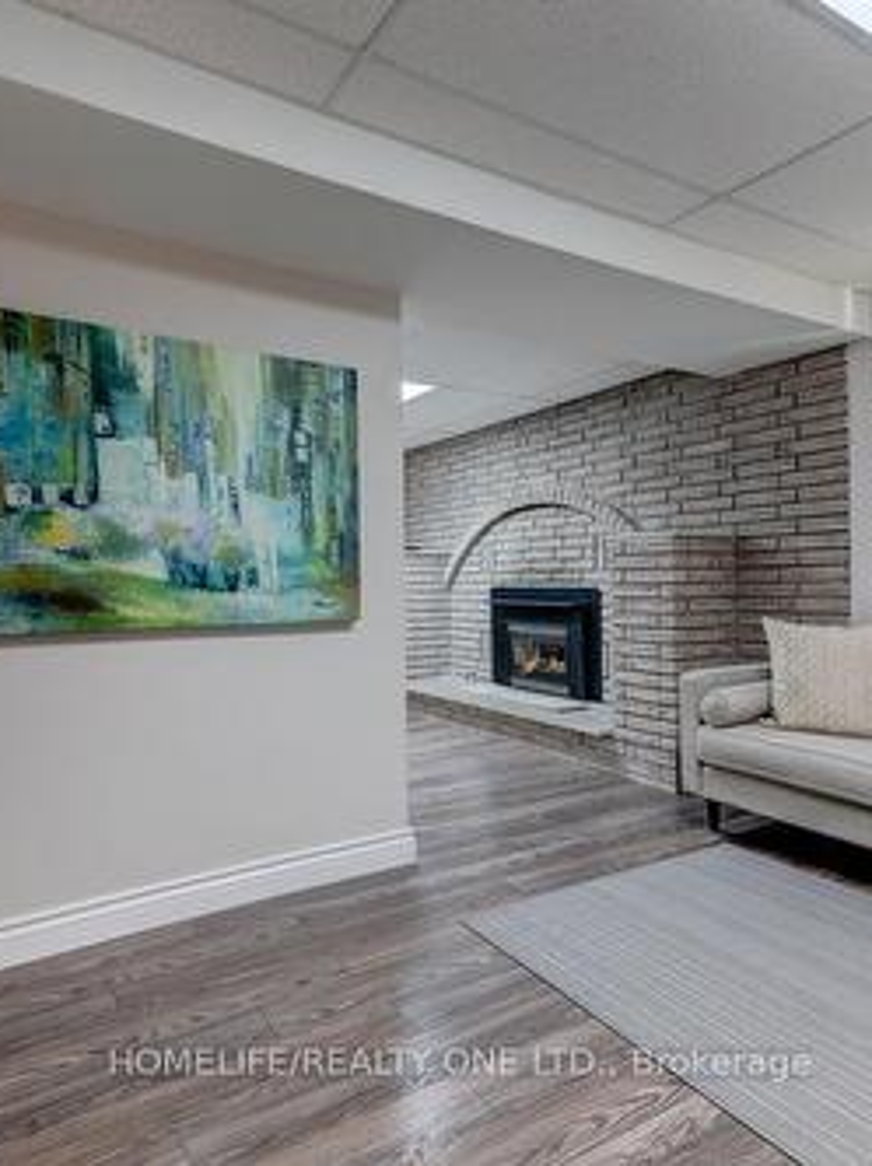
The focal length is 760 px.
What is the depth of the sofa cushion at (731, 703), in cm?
313.9
